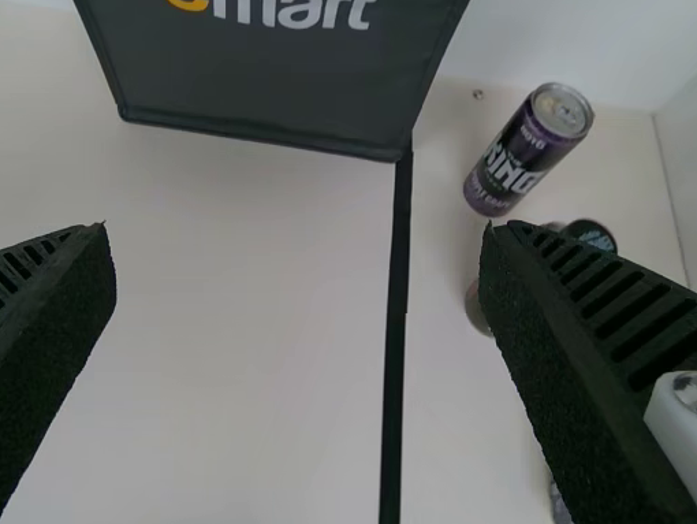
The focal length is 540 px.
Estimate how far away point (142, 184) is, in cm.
51.8
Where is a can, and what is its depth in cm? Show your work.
Position in the image: (526, 151)
Endpoints: (503, 128), (547, 172)
Size in the image = sqrt((547 - 503)**2 + (172 - 128)**2) = 62 px
Physical size ~ 5.3 cm
Depth = focal length * physical size / size in the image = 540 * 5.3 / 62 = 46.2 cm
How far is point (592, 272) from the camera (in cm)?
9.0
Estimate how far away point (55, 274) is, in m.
0.09
